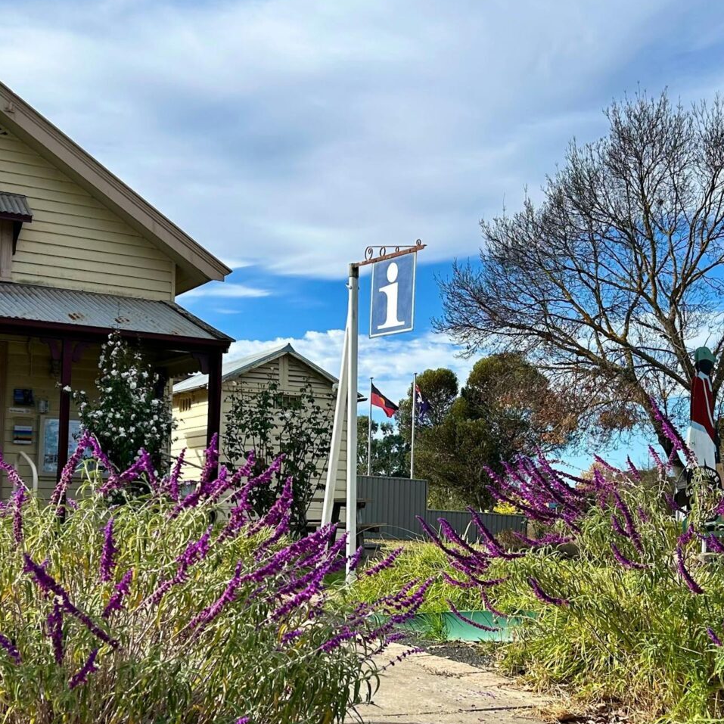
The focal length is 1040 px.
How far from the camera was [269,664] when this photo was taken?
3.19 meters

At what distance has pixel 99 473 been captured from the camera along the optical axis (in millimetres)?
3822

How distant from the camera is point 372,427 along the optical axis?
139 feet

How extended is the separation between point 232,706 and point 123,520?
746 millimetres

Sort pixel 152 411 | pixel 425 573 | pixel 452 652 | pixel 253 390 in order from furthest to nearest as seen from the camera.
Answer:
pixel 253 390 > pixel 152 411 > pixel 425 573 > pixel 452 652

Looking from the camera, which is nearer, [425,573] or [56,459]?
[425,573]

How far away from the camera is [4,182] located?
15.0 meters

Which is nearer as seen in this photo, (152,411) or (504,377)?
(152,411)

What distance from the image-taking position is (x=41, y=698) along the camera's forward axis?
302cm

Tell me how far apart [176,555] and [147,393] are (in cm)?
1070

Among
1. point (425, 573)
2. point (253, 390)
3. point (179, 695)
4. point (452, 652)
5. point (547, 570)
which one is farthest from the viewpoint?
point (253, 390)

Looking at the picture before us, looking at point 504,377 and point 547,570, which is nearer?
point 547,570

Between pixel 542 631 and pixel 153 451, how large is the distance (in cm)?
867

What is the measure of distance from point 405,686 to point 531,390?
20131 millimetres

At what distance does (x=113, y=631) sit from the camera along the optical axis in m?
3.02

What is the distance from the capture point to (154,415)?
45.1ft

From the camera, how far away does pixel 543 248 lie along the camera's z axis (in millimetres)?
24901

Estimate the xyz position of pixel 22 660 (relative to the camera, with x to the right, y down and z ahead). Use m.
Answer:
(-0.94, 0.83, 2.92)

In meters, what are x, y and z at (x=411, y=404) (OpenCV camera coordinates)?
(1.92, 1.65, 40.73)

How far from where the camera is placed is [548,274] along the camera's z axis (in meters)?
24.7

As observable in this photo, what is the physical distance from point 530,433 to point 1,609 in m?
32.5

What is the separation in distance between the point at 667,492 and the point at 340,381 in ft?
12.1

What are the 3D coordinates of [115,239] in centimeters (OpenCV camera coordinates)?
(-371, -184, 1569)
